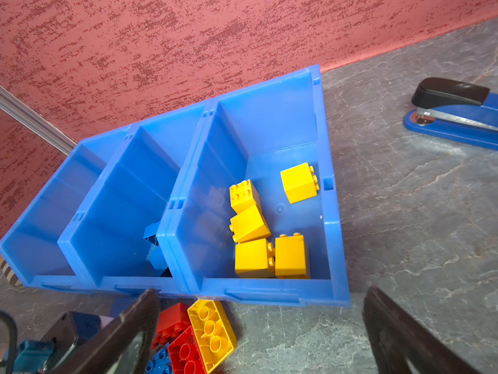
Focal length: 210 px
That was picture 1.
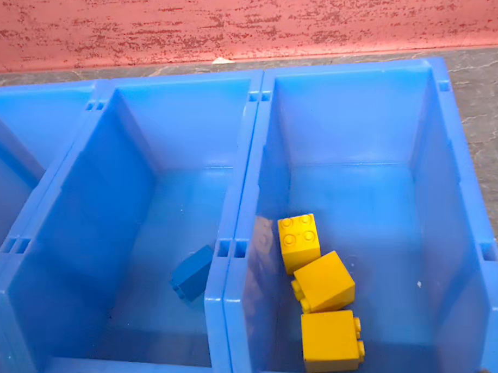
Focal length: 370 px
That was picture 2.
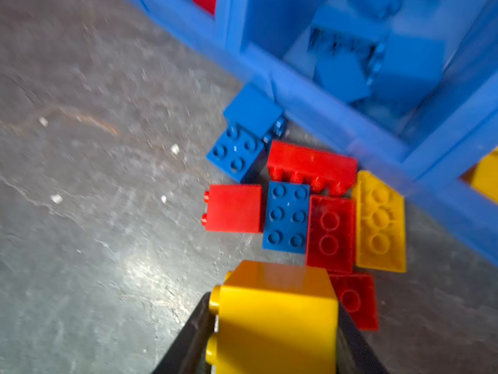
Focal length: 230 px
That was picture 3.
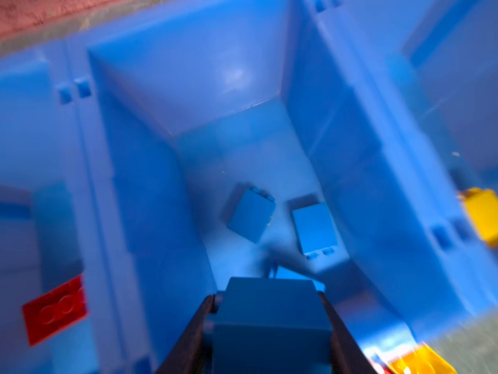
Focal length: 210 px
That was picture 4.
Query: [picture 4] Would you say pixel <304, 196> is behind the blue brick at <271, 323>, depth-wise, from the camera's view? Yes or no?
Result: yes
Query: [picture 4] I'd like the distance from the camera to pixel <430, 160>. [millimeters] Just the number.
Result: 96
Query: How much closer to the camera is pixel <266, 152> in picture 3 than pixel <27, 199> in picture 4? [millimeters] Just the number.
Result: 38
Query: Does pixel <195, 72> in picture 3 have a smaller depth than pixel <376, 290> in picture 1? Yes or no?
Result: no
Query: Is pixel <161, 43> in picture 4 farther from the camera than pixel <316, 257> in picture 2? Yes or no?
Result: no
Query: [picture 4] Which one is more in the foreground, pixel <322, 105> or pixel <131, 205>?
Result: pixel <131, 205>
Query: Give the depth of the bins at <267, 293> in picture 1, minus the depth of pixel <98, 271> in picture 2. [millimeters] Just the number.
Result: -145
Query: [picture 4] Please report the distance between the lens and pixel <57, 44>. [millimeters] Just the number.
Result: 126
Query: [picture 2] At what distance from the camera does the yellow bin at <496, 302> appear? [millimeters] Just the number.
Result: 173
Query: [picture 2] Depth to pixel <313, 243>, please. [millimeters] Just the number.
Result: 297
